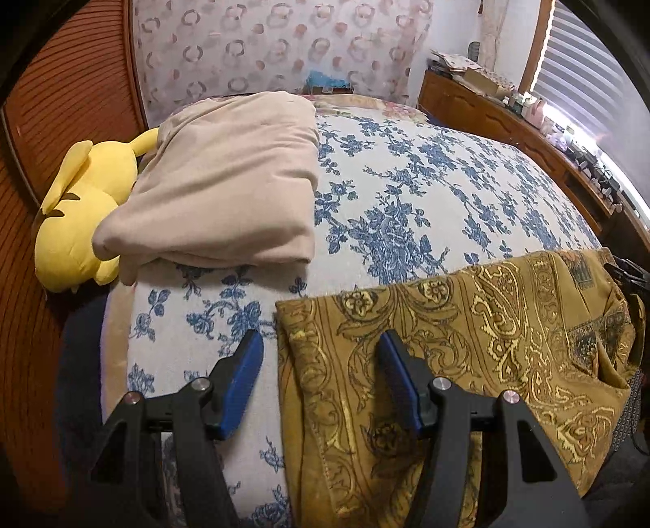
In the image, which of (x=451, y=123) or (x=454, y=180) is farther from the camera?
(x=451, y=123)

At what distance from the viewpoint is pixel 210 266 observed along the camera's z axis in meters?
0.140

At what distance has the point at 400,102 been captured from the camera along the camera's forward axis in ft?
5.876

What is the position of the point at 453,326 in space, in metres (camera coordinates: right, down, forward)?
(0.072, 0.031, 0.121)

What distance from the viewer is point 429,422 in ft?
0.200

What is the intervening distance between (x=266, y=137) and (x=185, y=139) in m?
0.071

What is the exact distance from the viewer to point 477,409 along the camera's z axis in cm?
6.3

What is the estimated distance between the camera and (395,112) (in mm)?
1131

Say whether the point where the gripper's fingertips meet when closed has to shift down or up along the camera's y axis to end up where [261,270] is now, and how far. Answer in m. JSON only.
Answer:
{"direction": "up", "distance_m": 0.034}

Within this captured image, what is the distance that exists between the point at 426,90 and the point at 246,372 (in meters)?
2.488

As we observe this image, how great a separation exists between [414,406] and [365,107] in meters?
1.366

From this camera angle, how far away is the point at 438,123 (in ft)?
3.834

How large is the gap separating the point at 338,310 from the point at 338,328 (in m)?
0.010

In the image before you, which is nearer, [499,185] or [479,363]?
[479,363]

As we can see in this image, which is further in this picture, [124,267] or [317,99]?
[317,99]

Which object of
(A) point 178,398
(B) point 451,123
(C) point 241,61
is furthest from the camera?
(B) point 451,123

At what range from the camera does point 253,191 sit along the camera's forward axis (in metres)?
0.141

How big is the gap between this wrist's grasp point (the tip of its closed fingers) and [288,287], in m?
0.035

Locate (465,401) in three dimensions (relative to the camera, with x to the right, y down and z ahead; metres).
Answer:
(0.047, 0.043, 0.064)

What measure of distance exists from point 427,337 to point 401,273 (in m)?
0.053

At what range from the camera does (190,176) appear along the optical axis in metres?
0.145

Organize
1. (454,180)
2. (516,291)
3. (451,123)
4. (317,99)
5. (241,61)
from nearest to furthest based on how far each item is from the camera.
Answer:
(516,291), (454,180), (317,99), (241,61), (451,123)

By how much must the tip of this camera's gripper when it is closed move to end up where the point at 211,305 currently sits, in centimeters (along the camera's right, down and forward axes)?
(-6.4, -1.4, 0.2)

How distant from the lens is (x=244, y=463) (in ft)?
0.286

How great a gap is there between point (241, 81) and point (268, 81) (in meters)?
0.207

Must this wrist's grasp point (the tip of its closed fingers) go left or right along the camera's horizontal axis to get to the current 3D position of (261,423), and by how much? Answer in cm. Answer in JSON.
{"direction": "left", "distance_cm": 2.9}

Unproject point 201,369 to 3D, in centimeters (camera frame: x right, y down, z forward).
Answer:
(-6.3, 5.2, 11.1)
